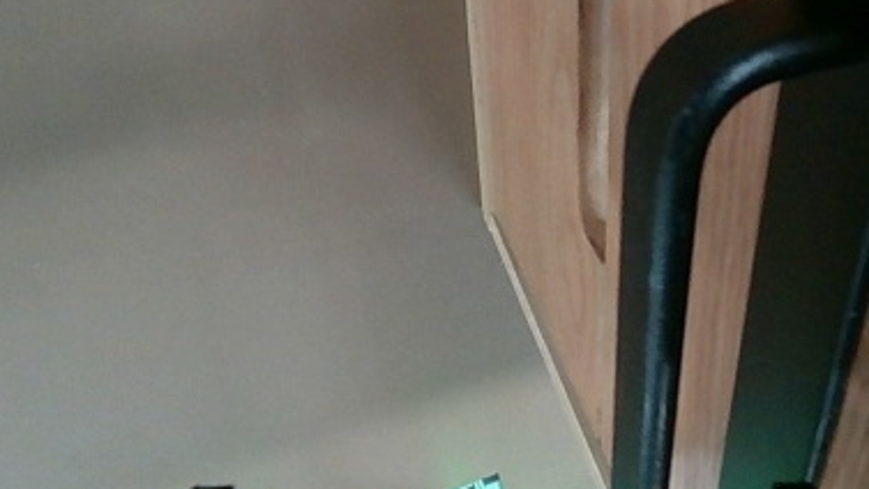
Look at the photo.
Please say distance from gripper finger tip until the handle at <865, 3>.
101 mm

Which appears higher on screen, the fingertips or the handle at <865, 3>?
the handle at <865, 3>

